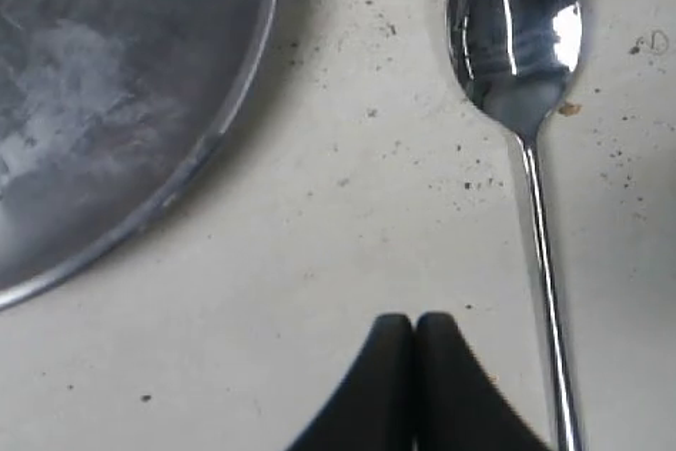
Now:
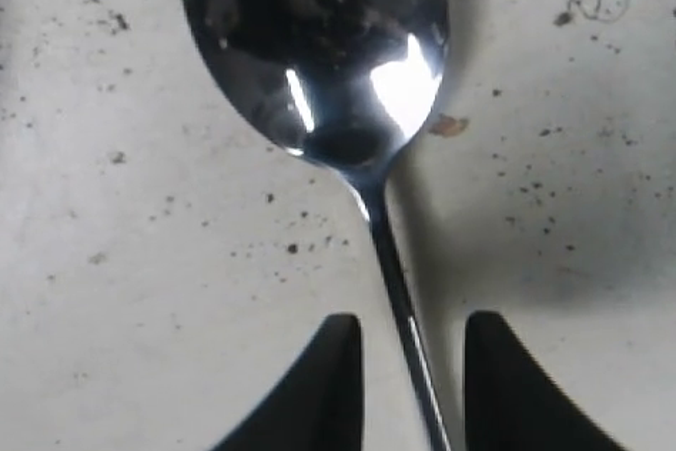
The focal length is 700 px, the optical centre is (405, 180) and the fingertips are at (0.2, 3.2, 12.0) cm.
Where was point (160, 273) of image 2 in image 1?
[381, 196]
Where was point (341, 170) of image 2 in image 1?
[513, 121]
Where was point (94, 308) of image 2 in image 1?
[333, 220]
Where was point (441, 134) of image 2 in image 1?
[564, 114]
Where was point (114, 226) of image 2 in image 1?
[359, 159]
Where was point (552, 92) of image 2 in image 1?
[629, 93]
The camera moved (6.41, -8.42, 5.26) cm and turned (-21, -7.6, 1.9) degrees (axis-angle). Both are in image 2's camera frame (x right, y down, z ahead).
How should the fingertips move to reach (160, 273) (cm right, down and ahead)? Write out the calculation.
Same point in image 1: (381, 196)
Lens distortion: small
Without the rotation = (381, 196) rotated by (21, 7.6, -1.9) degrees = (473, -72)
Parallax in y = -72 − 273 = -345 px
Pixels from centre = -72 − 180 = -252 px
Depth = (focal length × move down − pixels from centre × move ahead) ÷ parallax = (700 × (-8.42) − (-252) × 5.26) ÷ (-345) = (-5894 − (-1325.52)) ÷ (-345) = -4568.48 ÷ (-345) = 13.2 cm
Right of the camera = (x − centre x) × depth ÷ focal length = (160 − 405) × 13.2 ÷ 700 = -4.6 cm
Down from the camera = (y − centre y) × depth ÷ focal length = (273 − 180) × 13.2 ÷ 700 = 1.8 cm
Offset = (right, down, depth) − fingertips = (-4.6, 1.8, 13.2) − (0.2, 3.2, 12.0) = (-4.8, -1.4, 1.2) cm
Would the fingertips close on that exact spot? no
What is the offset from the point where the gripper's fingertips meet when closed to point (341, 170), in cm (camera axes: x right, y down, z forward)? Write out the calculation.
Same point in image 1: (513, 121)
Lens distortion: small
Without the rotation = (513, 121) rotated by (21, 7.6, -1.9) degrees = (622, -172)
Parallax in y = -172 − 170 = -342 px
Pixels from centre = -172 − 180 = -352 px
Depth = (focal length × move down − pixels from centre × move ahead) ÷ parallax = (700 × (-8.42) − (-352) × 5.26) ÷ (-342) = (-5894 − (-1851.52)) ÷ (-342) = -4042.48 ÷ (-342) = 11.8 cm
Right of the camera = (x − centre x) × depth ÷ focal length = (341 − 405) × 11.8 ÷ 700 = -1.1 cm
Down from the camera = (y − centre y) × depth ÷ focal length = (170 − 180) × 11.8 ÷ 700 = -0.2 cm
Offset = (right, down, depth) − fingertips = (-1.1, -0.2, 11.8) − (0.2, 3.2, 12.0) = (-1.3, -3.4, -0.2) cm
Would the fingertips close on that exact spot? no
